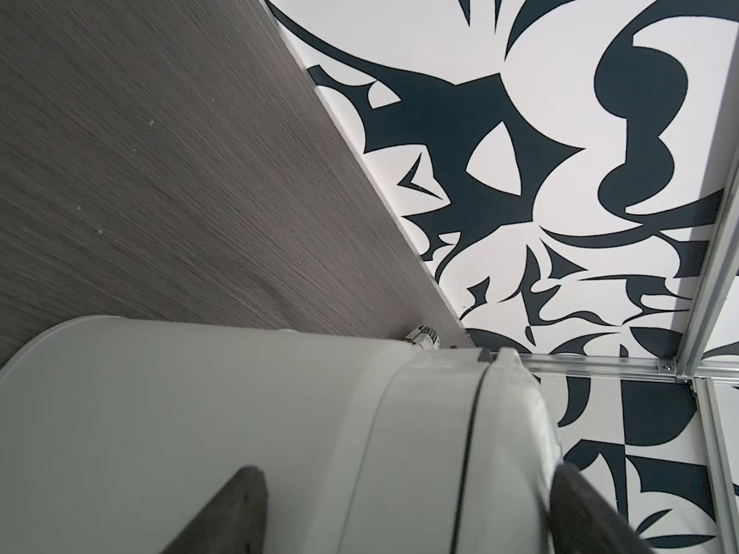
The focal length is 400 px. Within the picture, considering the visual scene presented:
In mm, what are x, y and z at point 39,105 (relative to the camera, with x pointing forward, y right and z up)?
(209, -165, 81)

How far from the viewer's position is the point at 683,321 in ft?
2.217

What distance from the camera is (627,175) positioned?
1.465ft

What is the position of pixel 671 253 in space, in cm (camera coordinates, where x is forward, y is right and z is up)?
(53.8, 43.2, 3.2)

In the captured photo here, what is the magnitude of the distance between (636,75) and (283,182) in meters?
0.341

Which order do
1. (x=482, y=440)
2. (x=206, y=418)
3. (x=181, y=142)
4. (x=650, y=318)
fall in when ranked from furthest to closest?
(x=650, y=318), (x=181, y=142), (x=206, y=418), (x=482, y=440)

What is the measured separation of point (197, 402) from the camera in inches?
5.38

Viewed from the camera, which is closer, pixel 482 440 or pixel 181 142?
pixel 482 440

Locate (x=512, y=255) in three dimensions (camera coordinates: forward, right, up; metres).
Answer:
(0.627, 0.233, 0.033)

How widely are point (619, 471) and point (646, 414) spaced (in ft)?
0.413

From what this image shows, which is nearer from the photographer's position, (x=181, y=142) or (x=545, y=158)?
(x=181, y=142)

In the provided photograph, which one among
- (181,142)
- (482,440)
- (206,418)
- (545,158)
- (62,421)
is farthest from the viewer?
(545,158)

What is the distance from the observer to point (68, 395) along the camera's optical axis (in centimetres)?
16.6

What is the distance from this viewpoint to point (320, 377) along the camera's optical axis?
0.406 feet

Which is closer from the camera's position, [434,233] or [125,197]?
[125,197]

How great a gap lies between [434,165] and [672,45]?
0.259 meters

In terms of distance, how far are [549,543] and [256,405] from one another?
3.39 inches

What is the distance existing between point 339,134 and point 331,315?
0.185m

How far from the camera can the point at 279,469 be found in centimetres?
10.8

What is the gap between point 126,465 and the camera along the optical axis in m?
0.133

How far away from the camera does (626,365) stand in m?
0.841

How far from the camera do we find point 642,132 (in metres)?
0.397

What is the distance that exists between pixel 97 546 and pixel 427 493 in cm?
9.7
